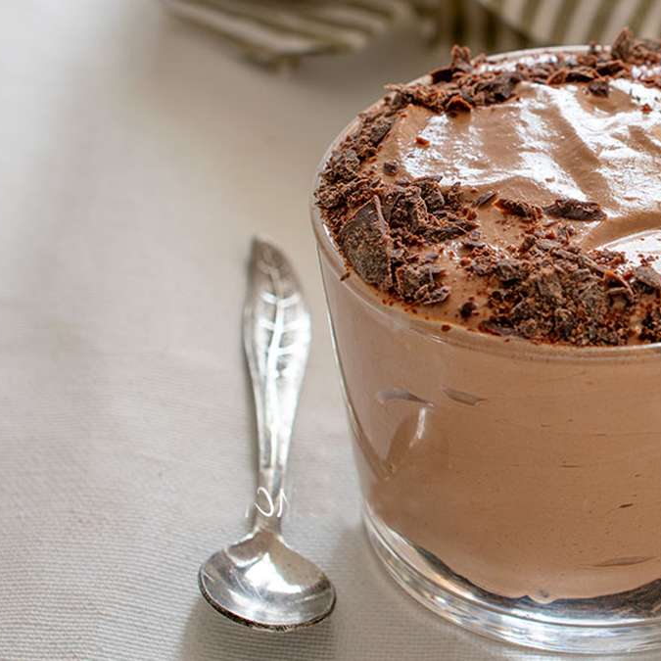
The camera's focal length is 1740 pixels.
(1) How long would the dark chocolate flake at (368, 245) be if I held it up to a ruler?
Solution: 13mm
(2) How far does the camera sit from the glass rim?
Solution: 256mm
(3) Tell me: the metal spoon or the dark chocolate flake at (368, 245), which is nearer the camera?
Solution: the dark chocolate flake
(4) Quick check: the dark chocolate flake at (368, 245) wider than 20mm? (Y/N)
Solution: N
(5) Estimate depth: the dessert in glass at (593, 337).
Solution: 260mm
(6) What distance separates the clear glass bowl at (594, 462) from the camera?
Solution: 268mm
